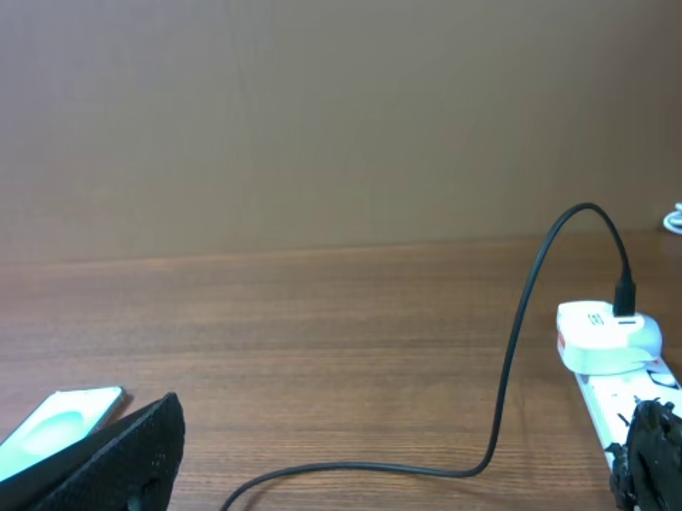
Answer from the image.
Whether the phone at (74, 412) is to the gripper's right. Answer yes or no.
No
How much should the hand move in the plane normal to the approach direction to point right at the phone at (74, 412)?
Left 26.4 centimeters; down 19.2 centimeters
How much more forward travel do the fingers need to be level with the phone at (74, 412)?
Approximately 20.3 centimeters
